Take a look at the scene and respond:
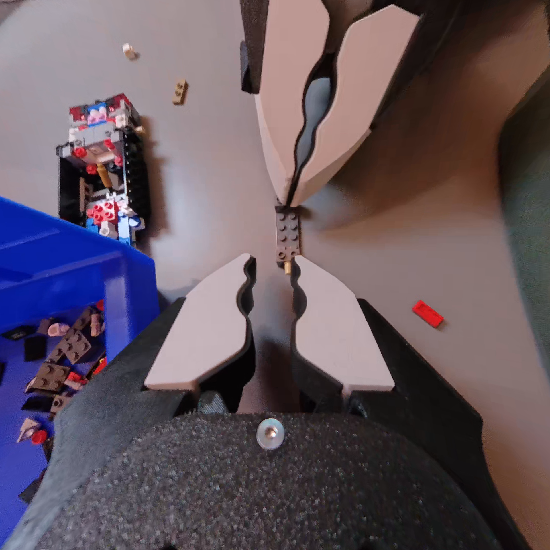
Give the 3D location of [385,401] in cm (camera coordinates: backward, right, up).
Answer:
(-5.9, 2.9, -3.3)

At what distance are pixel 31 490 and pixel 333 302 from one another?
0.213 m

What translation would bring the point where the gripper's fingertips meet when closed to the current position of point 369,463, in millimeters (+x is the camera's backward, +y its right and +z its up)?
(98, 19, -46)

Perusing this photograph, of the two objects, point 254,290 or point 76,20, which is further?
point 76,20

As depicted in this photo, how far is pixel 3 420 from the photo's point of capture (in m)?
0.157

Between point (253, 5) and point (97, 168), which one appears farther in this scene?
point (97, 168)

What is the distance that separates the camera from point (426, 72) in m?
0.185

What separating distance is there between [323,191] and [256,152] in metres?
0.065

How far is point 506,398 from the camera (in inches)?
5.16

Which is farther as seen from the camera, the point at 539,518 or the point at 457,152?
the point at 457,152

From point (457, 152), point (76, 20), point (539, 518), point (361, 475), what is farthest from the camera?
point (76, 20)

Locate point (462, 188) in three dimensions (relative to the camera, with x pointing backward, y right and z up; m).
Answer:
(-0.161, 0.131, 0.060)

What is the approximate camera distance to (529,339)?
0.136 m

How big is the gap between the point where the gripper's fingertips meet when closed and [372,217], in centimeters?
8.0

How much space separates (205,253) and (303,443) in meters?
0.147

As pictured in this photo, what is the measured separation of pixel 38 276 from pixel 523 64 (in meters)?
0.358

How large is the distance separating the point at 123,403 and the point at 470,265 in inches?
7.55

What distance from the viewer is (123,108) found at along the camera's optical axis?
186 mm

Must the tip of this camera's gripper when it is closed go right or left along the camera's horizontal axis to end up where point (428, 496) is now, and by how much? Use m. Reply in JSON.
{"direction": "right", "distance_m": 0.028}

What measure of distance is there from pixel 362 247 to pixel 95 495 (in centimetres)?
16.2

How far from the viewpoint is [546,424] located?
4.97 inches

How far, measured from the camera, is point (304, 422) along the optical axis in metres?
0.051

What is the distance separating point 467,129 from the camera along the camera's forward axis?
170 mm

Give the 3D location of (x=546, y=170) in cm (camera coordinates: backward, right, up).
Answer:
(-13.5, 15.9, 6.1)

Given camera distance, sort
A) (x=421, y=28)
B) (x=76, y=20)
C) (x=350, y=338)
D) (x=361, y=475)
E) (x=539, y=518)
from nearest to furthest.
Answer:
(x=361, y=475) < (x=350, y=338) < (x=421, y=28) < (x=539, y=518) < (x=76, y=20)

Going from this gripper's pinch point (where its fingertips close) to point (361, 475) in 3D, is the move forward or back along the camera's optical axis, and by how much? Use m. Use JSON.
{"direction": "back", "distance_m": 0.100}

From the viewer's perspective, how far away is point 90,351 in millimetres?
155
